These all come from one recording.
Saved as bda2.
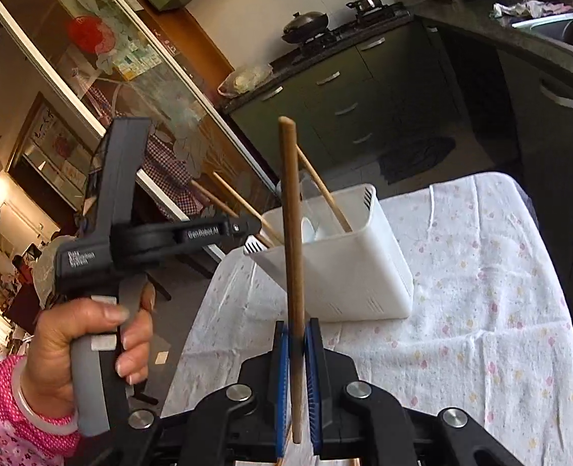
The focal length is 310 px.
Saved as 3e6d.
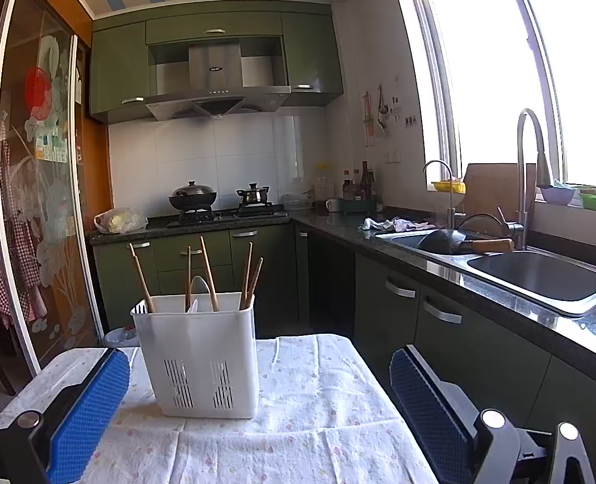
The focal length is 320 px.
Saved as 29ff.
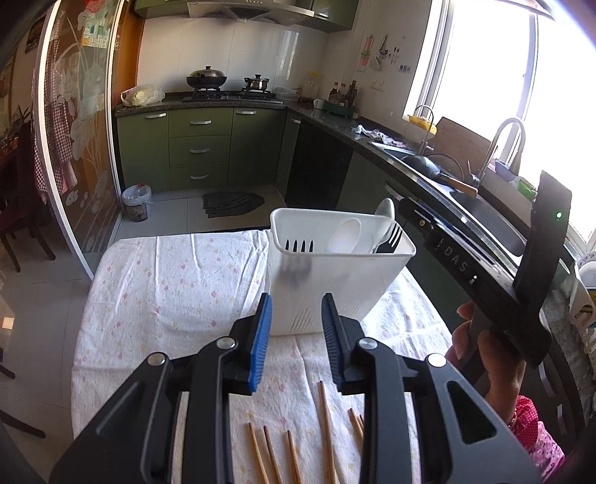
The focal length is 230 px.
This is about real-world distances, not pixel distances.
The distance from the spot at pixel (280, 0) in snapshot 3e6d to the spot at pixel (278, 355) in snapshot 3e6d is 240 cm.
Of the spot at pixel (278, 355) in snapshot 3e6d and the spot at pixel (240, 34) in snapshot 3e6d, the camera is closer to the spot at pixel (278, 355) in snapshot 3e6d.
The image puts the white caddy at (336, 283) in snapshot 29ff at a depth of 22 cm.
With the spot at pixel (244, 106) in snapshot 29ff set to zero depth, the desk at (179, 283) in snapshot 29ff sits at -109 cm.
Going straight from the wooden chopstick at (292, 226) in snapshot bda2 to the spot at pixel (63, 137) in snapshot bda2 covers 391 cm.
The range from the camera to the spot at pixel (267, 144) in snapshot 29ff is 168 cm.
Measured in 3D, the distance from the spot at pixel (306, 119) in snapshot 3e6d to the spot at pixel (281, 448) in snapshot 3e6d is 251 cm.
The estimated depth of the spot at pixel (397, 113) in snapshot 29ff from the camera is 126 cm.
